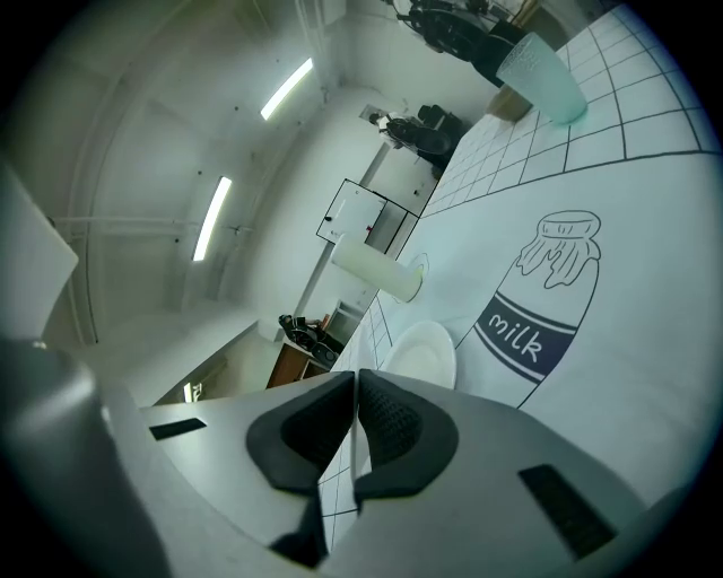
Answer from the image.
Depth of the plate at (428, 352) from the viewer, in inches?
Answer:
Maybe 7.3 in.
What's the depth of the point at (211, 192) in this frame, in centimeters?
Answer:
Depth: 200.1 cm.
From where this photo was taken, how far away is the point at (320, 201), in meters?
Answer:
It's roughly 3.183 m from the lens.
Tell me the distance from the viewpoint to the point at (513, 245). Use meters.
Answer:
Roughly 0.140 m.
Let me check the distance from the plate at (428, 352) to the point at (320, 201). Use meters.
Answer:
Looks like 3.593 m.
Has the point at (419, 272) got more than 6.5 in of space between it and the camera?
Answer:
yes
